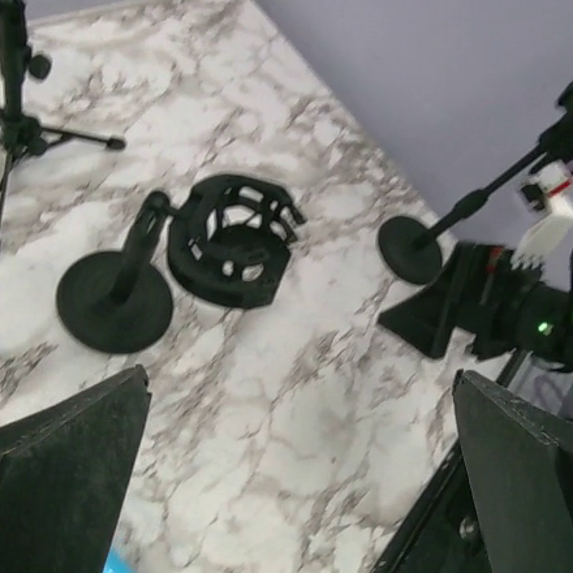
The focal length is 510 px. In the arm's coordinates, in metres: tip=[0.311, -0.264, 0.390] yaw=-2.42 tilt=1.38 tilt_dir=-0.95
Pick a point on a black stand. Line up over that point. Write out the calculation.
Black stand: pixel (113, 296)
Spot straight below the gripper: (118, 516)
Gap right in the image ~ -0.042 m
Gap up in the image ~ 0.193 m
Image right, in the arm's axes = (cos(yaw), sin(yaw)) = (cos(-2.42), sin(-2.42)) = (-0.751, -0.661)
Image up, in the arm's axes = (-sin(yaw), cos(yaw)) = (0.661, -0.751)
Move = gap right * image right + gap up * image up = -0.042 * (-0.751, -0.661) + 0.193 * (0.661, -0.751) = (0.159, -0.117) m
Goal = tip + move = (0.311, -0.264) + (0.159, -0.117) = (0.470, -0.381) m
Distance to move = sqrt(0.159**2 + (-0.117)**2) = 0.197 m
Lined up before the move (within 0.02 m)? 0.197 >= 0.02, so no
